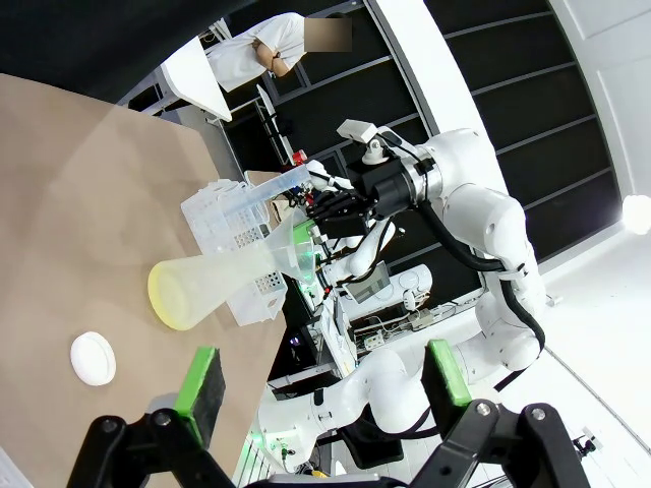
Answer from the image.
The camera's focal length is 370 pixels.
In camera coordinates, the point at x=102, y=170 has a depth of 44 cm.
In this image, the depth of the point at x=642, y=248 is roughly 324 cm.
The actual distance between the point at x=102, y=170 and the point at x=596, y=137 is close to 502 cm.
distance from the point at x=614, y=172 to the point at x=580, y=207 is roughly 75 cm
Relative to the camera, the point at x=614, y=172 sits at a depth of 363 cm.
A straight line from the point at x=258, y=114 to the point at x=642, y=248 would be 490 cm long.
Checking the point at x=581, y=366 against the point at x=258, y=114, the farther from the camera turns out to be the point at x=258, y=114.
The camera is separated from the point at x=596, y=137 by 356 cm.
